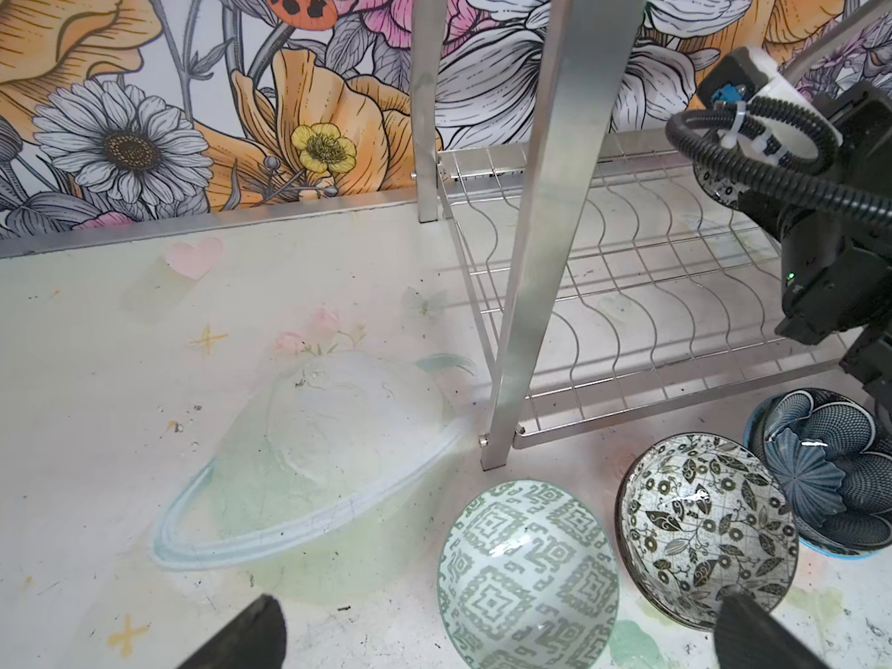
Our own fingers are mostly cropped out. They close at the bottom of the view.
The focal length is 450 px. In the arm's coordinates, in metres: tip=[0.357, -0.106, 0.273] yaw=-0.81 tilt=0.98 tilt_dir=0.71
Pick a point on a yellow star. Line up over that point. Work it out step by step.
Yellow star: pixel (128, 634)
Where the gripper would land: (471, 637)
Gap right in the image ≈ -0.230 m
Gap up in the image ≈ 0.002 m
Image right, in the arm's axes = (cos(yaw), sin(yaw)) = (cos(-0.81), sin(-0.81)) = (0.689, -0.724)
Image up, in the arm's axes = (-sin(yaw), cos(yaw)) = (0.724, 0.689)
Move = gap right × image right + gap up × image up = -0.230 × (0.689, -0.724) + 0.002 × (0.724, 0.689) = (-0.157, 0.168) m
Goal = tip + move = (0.357, -0.106) + (-0.157, 0.168) = (0.200, 0.062) m
Length of the move = √((-0.157)² + 0.168²) = 0.230 m
Lined up already (within 0.02 m)? 0.230 ≥ 0.02, so no
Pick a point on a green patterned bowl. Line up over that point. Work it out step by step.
Green patterned bowl: pixel (526, 585)
Where the gripper would land: (471, 637)
Gap right in the image ≈ 0.040 m
Gap up in the image ≈ 0.032 m
Image right, in the arm's axes = (cos(yaw), sin(yaw)) = (cos(-0.81), sin(-0.81)) = (0.689, -0.724)
Image up, in the arm's axes = (-sin(yaw), cos(yaw)) = (0.724, 0.689)
Move = gap right × image right + gap up × image up = 0.040 × (0.689, -0.724) + 0.032 × (0.724, 0.689) = (0.051, -0.007) m
Goal = tip + move = (0.357, -0.106) + (0.051, -0.007) = (0.408, -0.113) m
Length of the move = √(0.051² + (-0.007)²) = 0.051 m
Lined up already (within 0.02 m)? 0.051 ≥ 0.02, so no
